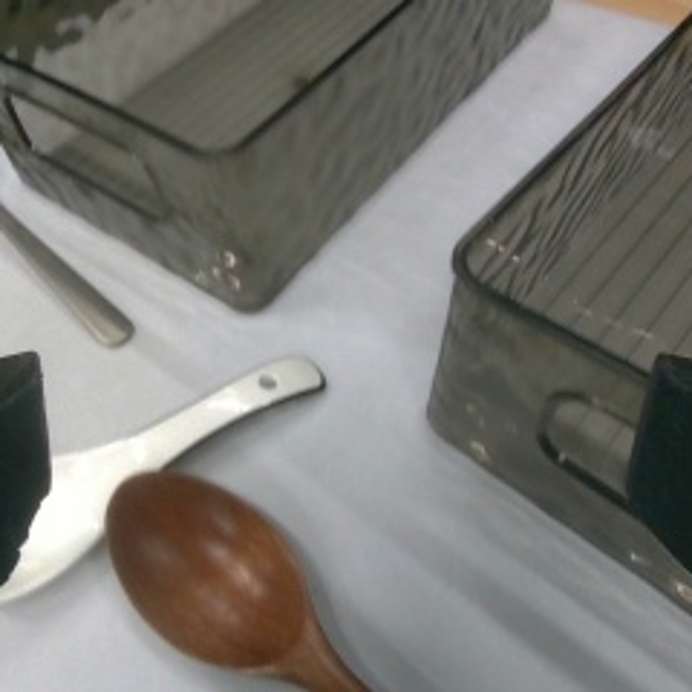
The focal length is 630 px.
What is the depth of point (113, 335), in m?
0.24
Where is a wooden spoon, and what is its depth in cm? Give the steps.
Pixel: (220, 586)
Edges: (156, 634), (296, 559)
Apparent size = sqrt((296 - 156)**2 + (634 - 559)**2) = 159 px
Actual size ~ 4.2 cm
Distance = focal length * actual size / apparent size = 630 * 4.2 / 159 = 16.6 cm
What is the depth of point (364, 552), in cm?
18.4
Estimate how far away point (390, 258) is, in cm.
24.8
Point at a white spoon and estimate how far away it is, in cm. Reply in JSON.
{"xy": [165, 445], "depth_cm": 19.6}
